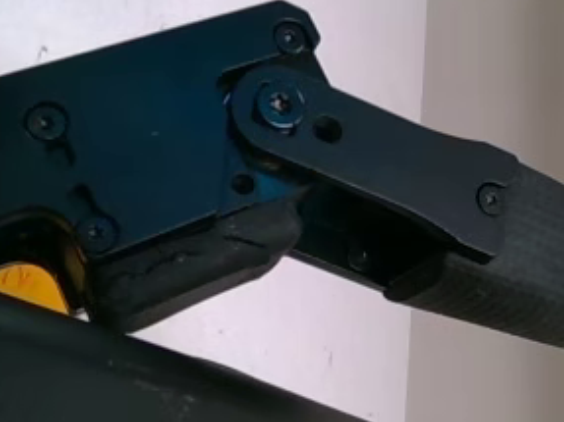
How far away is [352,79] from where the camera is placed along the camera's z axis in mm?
586

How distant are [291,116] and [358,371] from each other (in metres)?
0.50

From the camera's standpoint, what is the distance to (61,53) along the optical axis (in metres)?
0.28

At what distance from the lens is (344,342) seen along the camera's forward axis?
0.54 meters

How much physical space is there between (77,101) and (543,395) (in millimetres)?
733

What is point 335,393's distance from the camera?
0.52 m

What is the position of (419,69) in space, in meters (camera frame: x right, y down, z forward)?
(0.140, -0.143, 0.784)

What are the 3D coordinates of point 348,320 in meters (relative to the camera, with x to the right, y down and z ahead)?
(0.048, 0.079, 0.550)

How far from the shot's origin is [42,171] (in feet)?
0.27

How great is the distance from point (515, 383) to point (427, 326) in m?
0.10

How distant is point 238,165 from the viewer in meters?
0.09

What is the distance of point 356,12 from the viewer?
60.6 centimetres

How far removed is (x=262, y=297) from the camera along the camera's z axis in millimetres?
423

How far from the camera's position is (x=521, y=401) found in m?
0.74

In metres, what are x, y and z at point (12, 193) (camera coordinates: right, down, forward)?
(-0.027, -0.002, 0.080)
